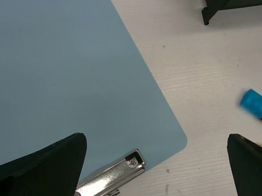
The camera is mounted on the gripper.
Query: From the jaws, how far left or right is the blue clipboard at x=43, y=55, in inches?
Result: Roughly 5.2 in left for the blue clipboard at x=43, y=55.
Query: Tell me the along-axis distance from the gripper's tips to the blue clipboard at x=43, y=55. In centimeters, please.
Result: Approximately 13.9 cm.
